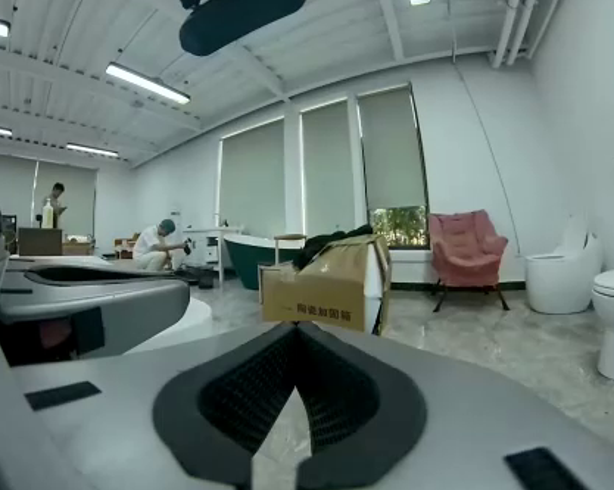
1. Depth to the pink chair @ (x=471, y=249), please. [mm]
1893 millimeters
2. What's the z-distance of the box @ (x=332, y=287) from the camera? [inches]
52.5 inches
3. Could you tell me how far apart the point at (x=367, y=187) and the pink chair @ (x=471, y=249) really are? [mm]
1437 millimeters
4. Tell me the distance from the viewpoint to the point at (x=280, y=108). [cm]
311.6 centimeters
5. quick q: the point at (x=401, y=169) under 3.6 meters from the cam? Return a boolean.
true
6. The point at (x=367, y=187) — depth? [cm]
276.7 centimeters
